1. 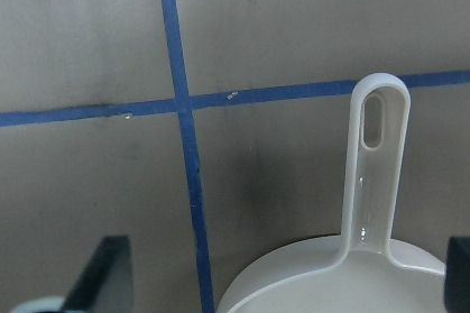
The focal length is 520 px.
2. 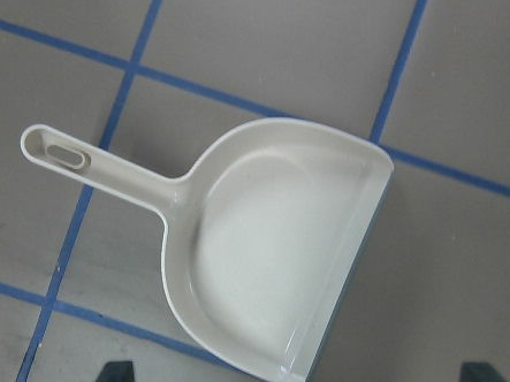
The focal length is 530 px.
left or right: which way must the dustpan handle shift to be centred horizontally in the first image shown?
left
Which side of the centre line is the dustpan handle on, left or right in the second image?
left
